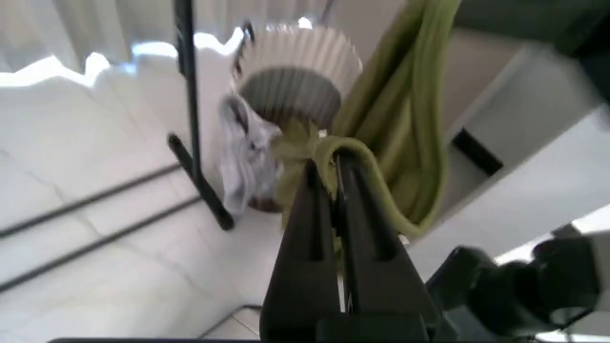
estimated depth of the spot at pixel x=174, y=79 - 1.248 m
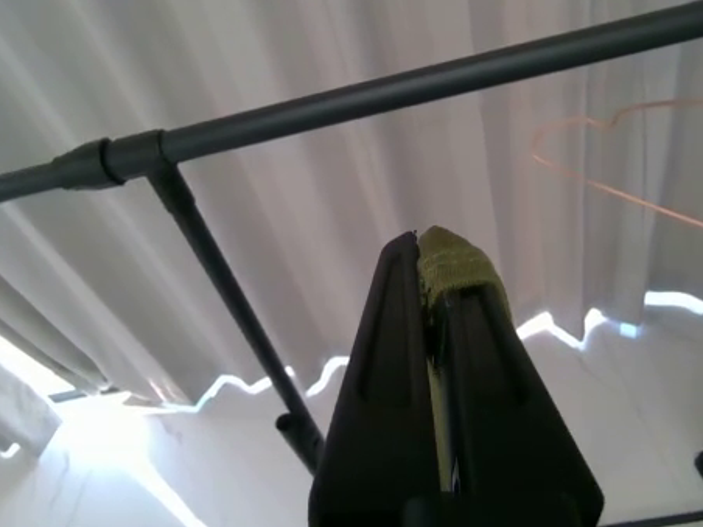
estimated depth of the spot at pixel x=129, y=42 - 0.943 m
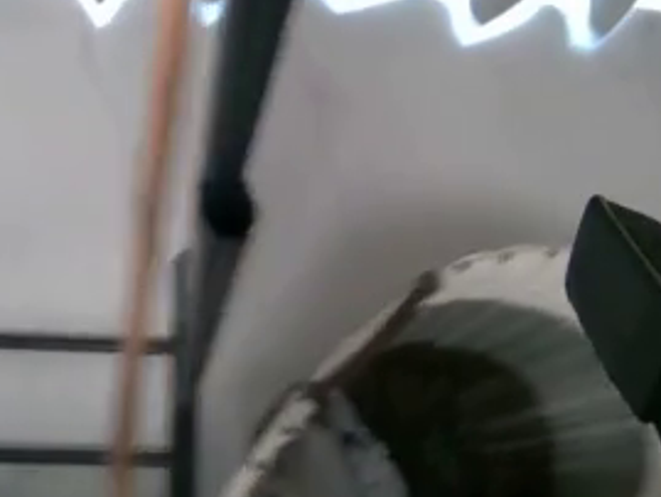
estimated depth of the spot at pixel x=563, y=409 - 0.939 m
